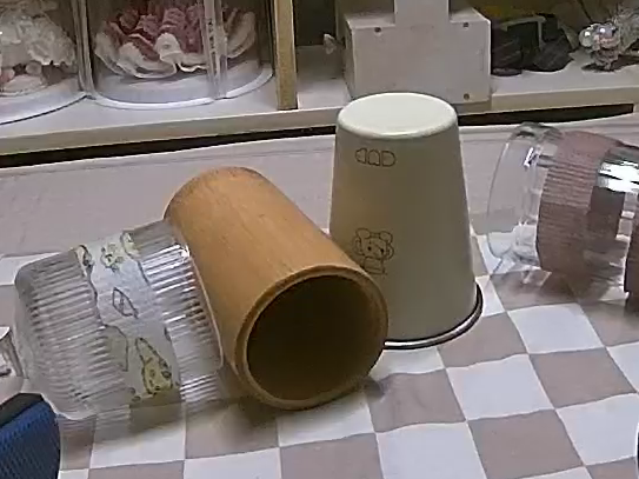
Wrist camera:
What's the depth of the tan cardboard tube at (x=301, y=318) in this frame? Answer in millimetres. That's 407 millimetres.
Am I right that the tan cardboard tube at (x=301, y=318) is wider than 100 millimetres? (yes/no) No.
